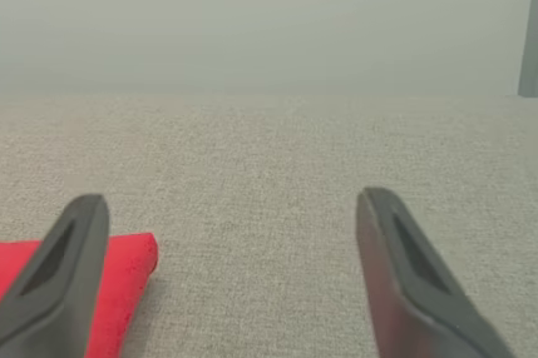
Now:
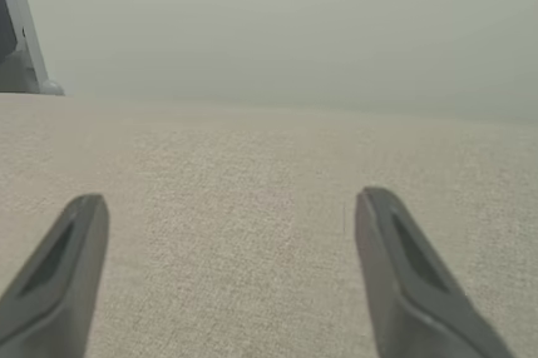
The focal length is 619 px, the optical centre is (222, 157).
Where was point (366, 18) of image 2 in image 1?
[183, 11]
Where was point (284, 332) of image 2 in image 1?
hidden
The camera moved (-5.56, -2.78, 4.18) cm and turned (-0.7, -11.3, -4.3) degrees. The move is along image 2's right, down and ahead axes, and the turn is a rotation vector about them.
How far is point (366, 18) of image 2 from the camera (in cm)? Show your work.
Same point in image 1: (183, 11)
Lens distortion: small
Corrected for the turn = (183, 11) rotated by (0.7, 11.3, 4.3) degrees = (317, 4)
Parallax in x = 317 − 366 = -49 px
Pixels from centre = 317 − 222 = 95 px
Depth = (focal length × move right − pixels from centre × move ahead) ÷ parallax = (619 × (-5.56) − 95 × 4.18) ÷ (-49) = (-3441.64 − 397.1) ÷ (-49) = -3838.74 ÷ (-49) = 78.3 cm
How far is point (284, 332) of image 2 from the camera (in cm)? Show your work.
Same point in image 1: hidden, so can't triangulate
Depth ≈ 28.2 cm
